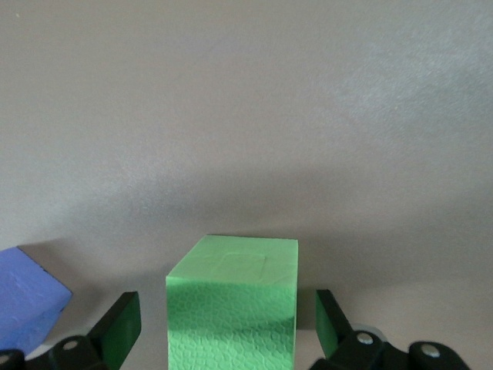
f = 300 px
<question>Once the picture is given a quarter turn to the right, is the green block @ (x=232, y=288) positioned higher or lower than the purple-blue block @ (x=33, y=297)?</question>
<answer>lower</answer>
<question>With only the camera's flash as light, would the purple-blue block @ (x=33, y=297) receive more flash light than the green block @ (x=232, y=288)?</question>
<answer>no</answer>
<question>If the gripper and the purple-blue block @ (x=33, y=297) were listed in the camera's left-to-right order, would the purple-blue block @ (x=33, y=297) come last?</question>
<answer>no</answer>
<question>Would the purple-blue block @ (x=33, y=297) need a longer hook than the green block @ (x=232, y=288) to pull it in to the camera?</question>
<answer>yes</answer>
